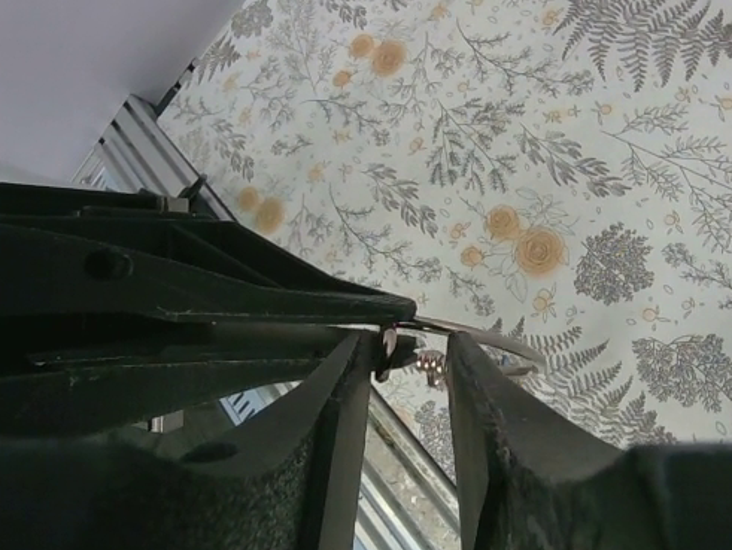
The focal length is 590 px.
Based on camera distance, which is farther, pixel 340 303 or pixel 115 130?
pixel 115 130

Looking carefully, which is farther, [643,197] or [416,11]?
[416,11]

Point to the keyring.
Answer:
[501, 343]

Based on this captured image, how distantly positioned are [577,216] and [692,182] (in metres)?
0.086

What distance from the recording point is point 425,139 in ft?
1.771

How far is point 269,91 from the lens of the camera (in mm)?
663

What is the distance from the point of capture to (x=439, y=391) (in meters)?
0.478

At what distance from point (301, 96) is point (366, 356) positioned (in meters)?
0.561

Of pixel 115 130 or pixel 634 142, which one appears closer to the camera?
pixel 634 142

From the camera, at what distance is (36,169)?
2.606 feet

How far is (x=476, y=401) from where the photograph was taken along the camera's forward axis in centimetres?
9.5

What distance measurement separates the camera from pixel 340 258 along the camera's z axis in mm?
560

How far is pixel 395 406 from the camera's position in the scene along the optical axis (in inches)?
19.57

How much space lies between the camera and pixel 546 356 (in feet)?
1.441

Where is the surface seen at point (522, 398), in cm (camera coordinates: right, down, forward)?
(2.6, 2.0, 9.4)

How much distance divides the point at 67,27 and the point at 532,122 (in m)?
0.558

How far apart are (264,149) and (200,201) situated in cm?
9.7

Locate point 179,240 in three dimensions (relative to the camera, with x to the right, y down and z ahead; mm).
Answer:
(-56, -11, 182)
